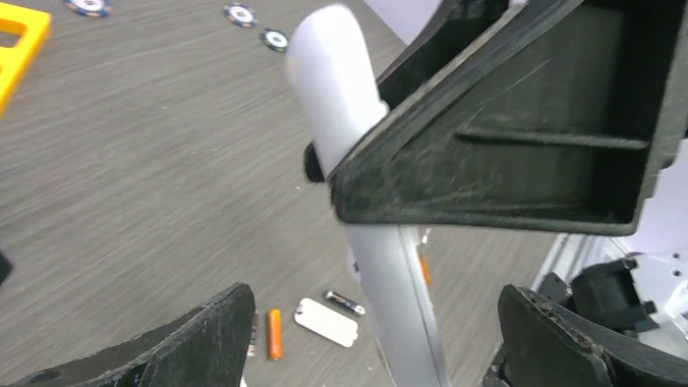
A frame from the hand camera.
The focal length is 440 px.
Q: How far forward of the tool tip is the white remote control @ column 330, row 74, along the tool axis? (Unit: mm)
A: 17 mm.
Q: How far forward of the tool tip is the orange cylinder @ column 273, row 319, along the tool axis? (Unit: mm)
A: 115 mm.
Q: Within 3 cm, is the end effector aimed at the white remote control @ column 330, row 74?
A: No.
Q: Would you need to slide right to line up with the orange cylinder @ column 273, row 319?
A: No.
